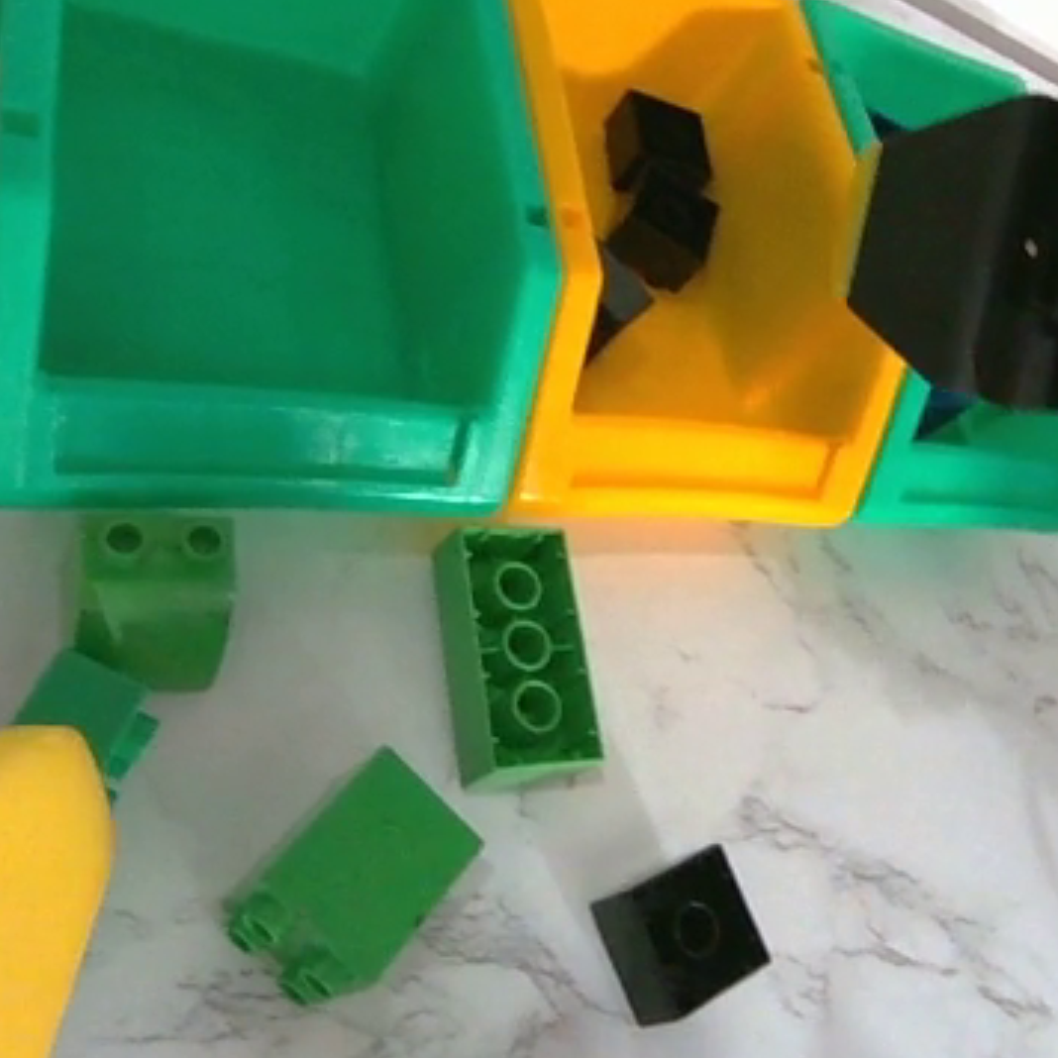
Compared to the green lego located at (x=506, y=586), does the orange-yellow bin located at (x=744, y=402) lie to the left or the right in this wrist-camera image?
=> right
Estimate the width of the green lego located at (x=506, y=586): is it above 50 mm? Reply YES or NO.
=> NO
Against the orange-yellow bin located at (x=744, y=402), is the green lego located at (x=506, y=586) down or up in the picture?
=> down
